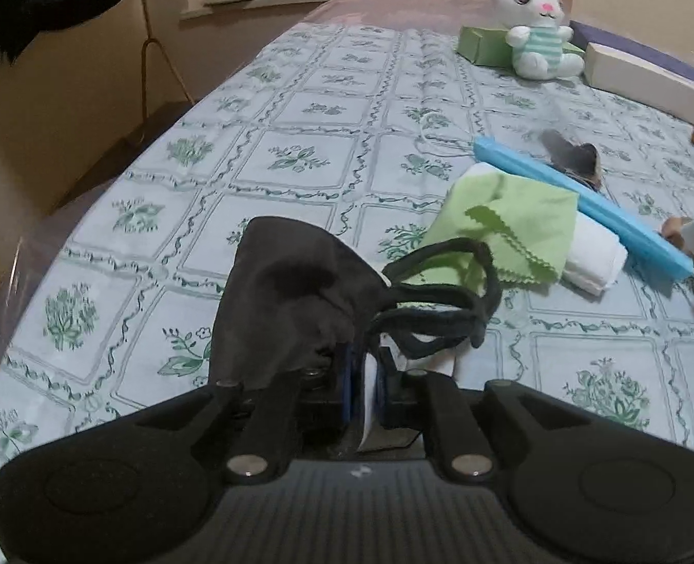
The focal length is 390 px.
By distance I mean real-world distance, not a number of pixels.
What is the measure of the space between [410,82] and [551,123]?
0.162m

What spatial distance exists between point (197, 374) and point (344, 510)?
0.137 meters

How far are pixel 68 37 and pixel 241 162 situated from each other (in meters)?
1.086

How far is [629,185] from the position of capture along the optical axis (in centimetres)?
26.3

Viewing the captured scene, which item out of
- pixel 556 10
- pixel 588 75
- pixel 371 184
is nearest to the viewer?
pixel 371 184

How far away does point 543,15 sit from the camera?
0.353 meters

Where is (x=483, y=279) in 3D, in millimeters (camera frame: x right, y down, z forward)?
(69, -1, 185)

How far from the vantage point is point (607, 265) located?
180 mm

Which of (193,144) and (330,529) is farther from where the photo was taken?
(193,144)

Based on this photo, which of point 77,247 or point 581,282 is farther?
point 77,247

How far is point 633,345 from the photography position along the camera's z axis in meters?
0.166

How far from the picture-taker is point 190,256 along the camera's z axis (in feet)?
0.715

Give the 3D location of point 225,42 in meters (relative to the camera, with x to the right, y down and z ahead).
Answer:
(-0.484, -0.923, 1.223)

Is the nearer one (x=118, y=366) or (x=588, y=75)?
(x=118, y=366)

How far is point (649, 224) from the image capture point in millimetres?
229

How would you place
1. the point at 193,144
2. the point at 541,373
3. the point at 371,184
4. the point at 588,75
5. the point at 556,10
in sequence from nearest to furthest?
the point at 541,373 → the point at 371,184 → the point at 193,144 → the point at 556,10 → the point at 588,75

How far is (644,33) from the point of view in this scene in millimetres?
843

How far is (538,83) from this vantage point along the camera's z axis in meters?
0.406

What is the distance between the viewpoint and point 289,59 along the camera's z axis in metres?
0.433

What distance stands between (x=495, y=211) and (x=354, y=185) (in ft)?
0.354

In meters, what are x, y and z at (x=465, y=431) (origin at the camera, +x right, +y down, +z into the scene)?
(0.022, 0.028, 0.066)

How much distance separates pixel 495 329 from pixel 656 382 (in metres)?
0.101

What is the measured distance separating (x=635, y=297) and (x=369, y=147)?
0.731 feet
